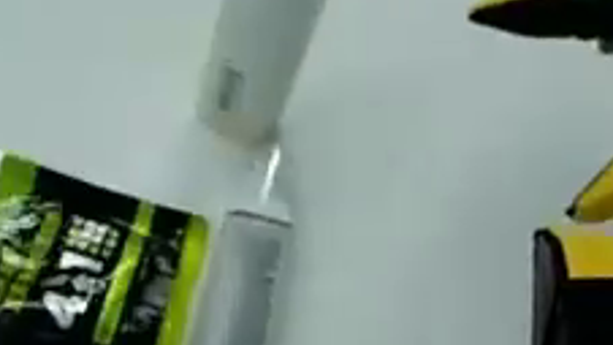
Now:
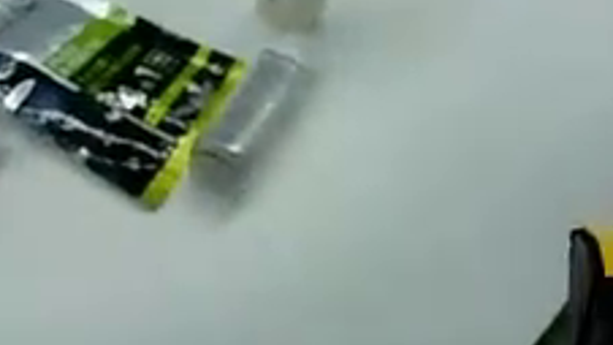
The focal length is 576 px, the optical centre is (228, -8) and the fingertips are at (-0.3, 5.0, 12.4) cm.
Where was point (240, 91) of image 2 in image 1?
[208, 275]
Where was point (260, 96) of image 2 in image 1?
[236, 280]
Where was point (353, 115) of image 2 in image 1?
[349, 262]
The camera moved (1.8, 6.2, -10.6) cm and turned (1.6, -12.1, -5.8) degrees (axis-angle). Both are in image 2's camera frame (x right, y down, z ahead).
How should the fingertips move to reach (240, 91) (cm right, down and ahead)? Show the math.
Same point in image 1: (208, 275)
Lens distortion: too large to triangulate
Depth by eye ≈ 28.2 cm
Right of the camera = (x - centre x) · depth / focal length = (240 - 228) · 28.2 / 576 = 0.6 cm
Down from the camera = (y - centre y) · depth / focal length = (91 - (-8)) · 28.2 / 576 = 4.8 cm
Offset = (right, down, depth) - fingertips = (0.6, 4.8, 28.2) - (-0.3, 5.0, 12.4) = (0.9, -0.2, 15.8) cm
Between the fingers? no
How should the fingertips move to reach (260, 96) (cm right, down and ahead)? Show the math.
Same point in image 1: (236, 280)
Lens distortion: too large to triangulate
Depth by eye ≈ 28.1 cm
Right of the camera = (x - centre x) · depth / focal length = (260 - 228) · 28.1 / 576 = 1.6 cm
Down from the camera = (y - centre y) · depth / focal length = (96 - (-8)) · 28.1 / 576 = 5.1 cm
Offset = (right, down, depth) - fingertips = (1.6, 5.1, 28.1) - (-0.3, 5.0, 12.4) = (1.9, 0.1, 15.7) cm
Between the fingers? no
